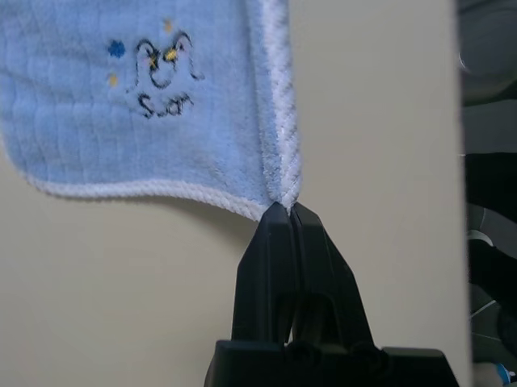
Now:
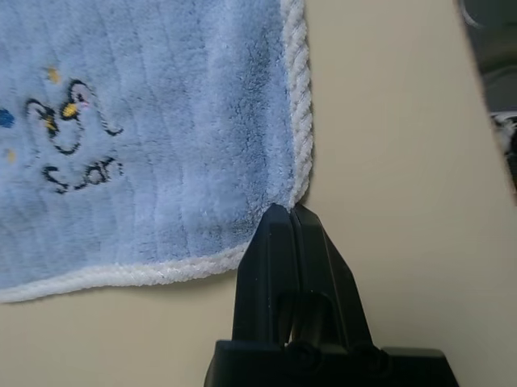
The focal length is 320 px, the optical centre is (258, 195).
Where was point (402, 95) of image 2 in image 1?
[407, 100]
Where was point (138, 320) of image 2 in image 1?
[186, 227]
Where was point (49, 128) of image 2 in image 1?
[151, 65]
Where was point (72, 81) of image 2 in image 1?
[180, 32]
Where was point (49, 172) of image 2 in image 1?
[143, 99]
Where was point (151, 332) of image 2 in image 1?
[195, 237]
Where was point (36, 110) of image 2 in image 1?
[146, 49]
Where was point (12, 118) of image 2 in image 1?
[124, 50]
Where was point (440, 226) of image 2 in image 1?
[413, 187]
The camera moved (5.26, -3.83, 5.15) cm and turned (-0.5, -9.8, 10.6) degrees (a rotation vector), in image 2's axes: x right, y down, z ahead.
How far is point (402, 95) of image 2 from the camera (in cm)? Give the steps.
Same point in image 1: (407, 100)
Lens distortion: small
Without the rotation = (407, 100) rotated by (0.5, 9.8, -10.6) degrees = (457, 54)
Disparity in x = 457 − 402 = 55 px
Pixels from centre = 457 − 258 = 199 px
Depth = (focal length × move right − pixels from centre × move ahead) / disparity = (320 × 5.26 − 199 × 5.15) / 55 = (1683.2 − 1024.85) / 55 = 658.35 / 55 = 12.0 cm
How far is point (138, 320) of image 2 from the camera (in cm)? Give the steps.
Same point in image 1: (186, 227)
Lens distortion: small
Without the rotation = (186, 227) rotated by (0.5, 9.8, -10.6) degrees = (248, 231)
Disparity in x = 248 − 138 = 110 px
Pixels from centre = 248 − 258 = -10 px
Depth = (focal length × move right − pixels from centre × move ahead) / disparity = (320 × 5.26 − (-10) × 5.15) / 110 = (1683.2 − (-51.5)) / 110 = 1734.7 / 110 = 15.8 cm
